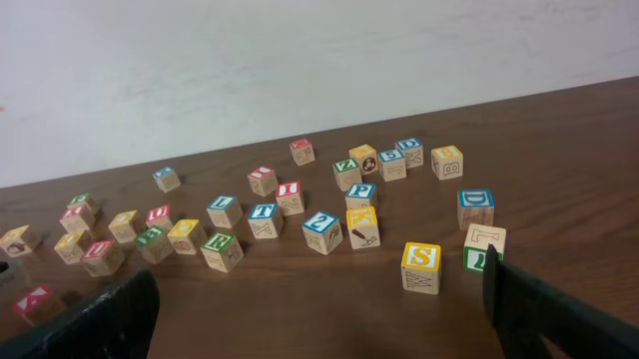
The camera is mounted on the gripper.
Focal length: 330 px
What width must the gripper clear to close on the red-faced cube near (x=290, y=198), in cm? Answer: That'd be about 3.1 cm.
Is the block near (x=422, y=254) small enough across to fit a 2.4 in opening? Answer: Yes
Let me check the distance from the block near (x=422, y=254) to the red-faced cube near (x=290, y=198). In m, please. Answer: They're about 0.181 m apart.
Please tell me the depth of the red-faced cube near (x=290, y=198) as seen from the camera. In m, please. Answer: About 0.403 m from the camera.
